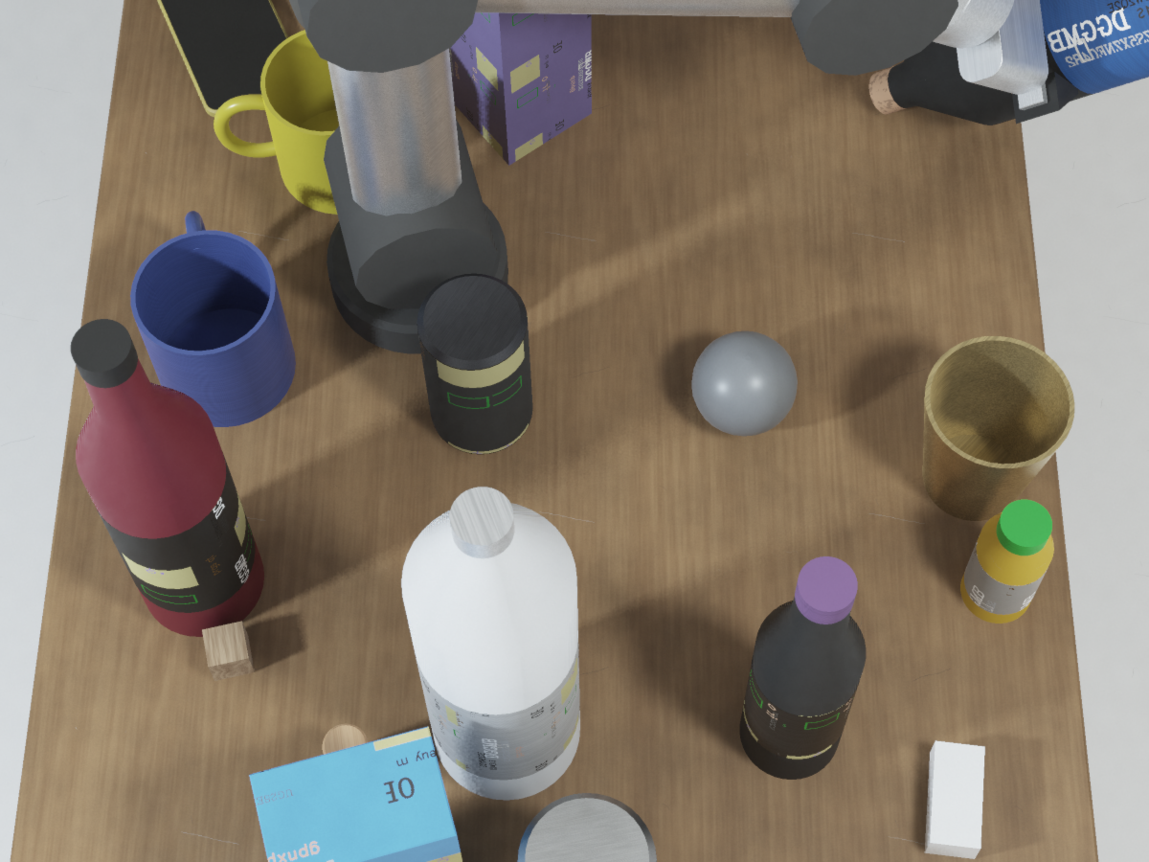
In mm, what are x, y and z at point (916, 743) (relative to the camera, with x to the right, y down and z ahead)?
(205, 187, 1247)

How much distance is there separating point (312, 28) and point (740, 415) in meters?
0.39

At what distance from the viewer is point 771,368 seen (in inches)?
50.83

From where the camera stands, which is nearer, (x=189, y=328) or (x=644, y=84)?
(x=189, y=328)

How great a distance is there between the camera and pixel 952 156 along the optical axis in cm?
143.5

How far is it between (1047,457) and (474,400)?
34.2 cm

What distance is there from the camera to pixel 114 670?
127.3 cm

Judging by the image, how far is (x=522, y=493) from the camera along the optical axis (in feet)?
4.34

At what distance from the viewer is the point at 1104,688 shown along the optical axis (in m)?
1.94

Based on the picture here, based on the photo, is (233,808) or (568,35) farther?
(568,35)

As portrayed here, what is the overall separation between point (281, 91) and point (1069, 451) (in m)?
0.98

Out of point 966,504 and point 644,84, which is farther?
point 644,84

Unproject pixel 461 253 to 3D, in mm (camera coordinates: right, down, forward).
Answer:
(-70, -110, 1286)

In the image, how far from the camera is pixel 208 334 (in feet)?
4.50

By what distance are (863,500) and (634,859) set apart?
1.047ft

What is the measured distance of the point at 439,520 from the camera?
3.425ft

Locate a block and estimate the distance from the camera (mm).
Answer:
[228, 650], 1252 mm

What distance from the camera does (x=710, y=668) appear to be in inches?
50.01
